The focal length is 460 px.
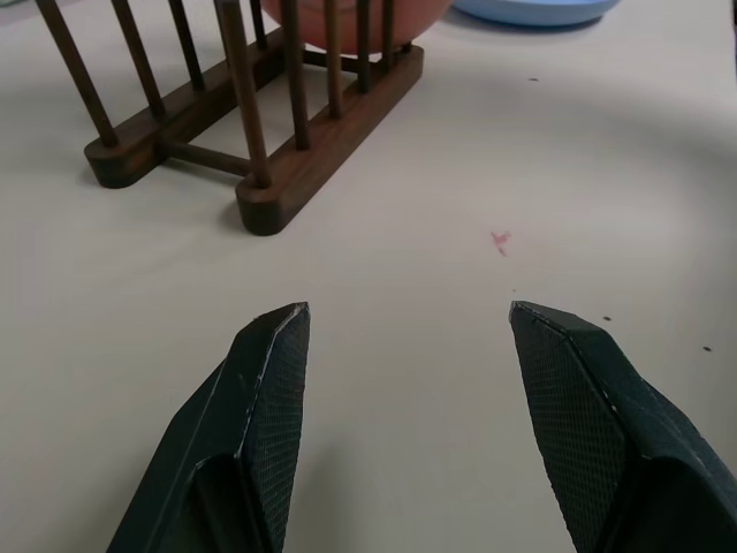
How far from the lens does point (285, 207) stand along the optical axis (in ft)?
0.71

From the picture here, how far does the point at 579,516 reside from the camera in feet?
0.24

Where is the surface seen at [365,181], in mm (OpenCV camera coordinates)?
(-2, -55, 251)

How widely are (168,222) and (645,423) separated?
0.710 feet

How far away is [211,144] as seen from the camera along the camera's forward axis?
0.27m

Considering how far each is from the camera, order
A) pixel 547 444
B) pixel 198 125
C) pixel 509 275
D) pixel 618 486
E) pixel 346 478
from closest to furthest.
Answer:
pixel 618 486, pixel 547 444, pixel 346 478, pixel 509 275, pixel 198 125

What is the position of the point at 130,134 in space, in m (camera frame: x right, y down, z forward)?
(-0.131, -0.080, 0.247)

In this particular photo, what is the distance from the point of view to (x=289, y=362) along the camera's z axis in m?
0.09

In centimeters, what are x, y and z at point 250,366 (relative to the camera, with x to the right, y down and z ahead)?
(-1.9, 1.4, 7.2)

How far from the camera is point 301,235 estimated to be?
0.22 meters

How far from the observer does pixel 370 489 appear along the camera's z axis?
13.1 centimetres

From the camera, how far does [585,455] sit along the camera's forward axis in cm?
7.0

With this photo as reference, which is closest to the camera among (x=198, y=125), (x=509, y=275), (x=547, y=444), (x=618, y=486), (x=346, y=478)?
(x=618, y=486)

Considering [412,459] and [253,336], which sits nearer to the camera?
[253,336]

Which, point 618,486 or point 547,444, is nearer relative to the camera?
point 618,486

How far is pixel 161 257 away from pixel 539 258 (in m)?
0.17

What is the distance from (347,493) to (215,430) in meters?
0.08

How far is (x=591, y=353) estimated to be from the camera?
0.239ft

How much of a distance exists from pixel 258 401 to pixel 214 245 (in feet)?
0.52

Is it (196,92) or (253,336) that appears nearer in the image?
(253,336)

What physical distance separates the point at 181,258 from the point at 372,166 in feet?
0.38

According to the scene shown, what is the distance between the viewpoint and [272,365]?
7.5 cm

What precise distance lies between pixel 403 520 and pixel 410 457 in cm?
1.8
